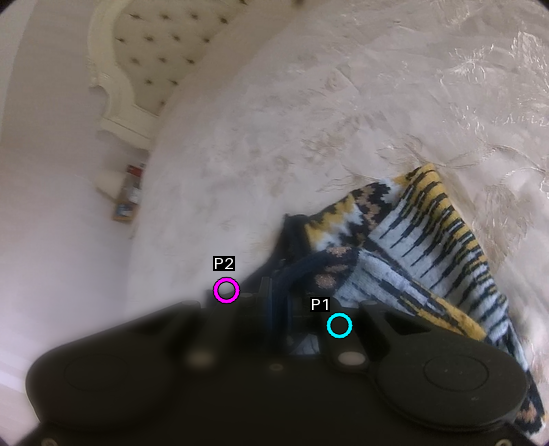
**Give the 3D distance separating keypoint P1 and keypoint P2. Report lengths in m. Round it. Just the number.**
0.25

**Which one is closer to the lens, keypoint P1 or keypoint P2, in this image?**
keypoint P1

